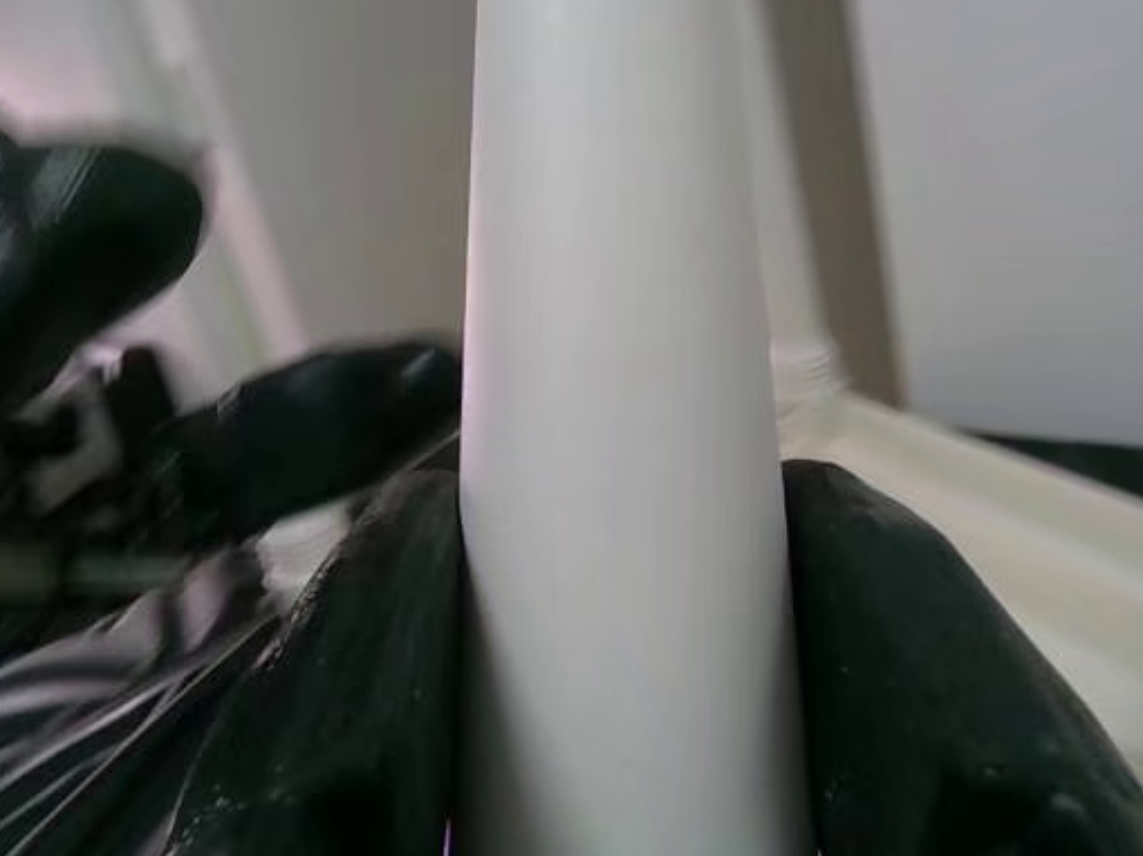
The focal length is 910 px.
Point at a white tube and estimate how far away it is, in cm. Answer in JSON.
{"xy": [635, 839], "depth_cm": 6.7}
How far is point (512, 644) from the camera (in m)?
0.074
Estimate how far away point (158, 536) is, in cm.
17.0
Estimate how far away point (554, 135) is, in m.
0.085
